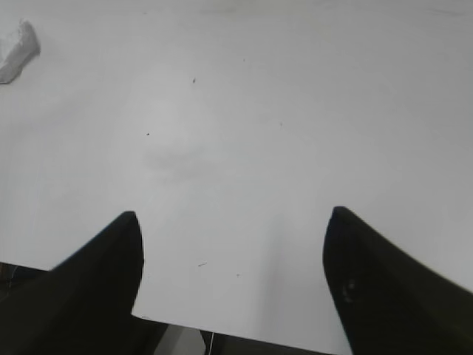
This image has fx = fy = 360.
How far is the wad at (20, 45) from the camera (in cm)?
31.9
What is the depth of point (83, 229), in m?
0.322
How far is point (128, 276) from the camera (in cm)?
10.6
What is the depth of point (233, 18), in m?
0.344
